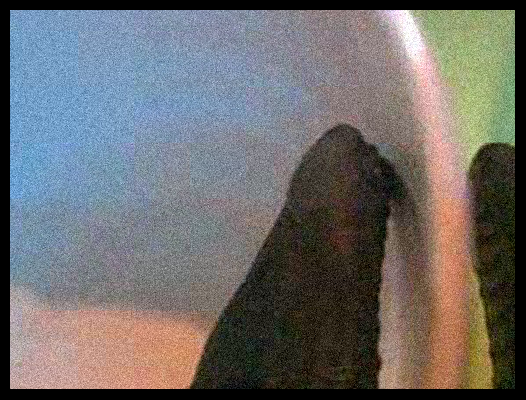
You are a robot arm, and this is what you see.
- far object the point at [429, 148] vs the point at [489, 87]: the point at [489, 87]
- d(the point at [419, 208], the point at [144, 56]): 87mm
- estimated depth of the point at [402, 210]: 88mm
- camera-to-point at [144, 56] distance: 151mm
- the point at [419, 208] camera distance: 82mm
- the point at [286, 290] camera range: 69mm
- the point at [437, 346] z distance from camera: 73mm
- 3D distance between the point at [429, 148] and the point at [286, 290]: 25mm
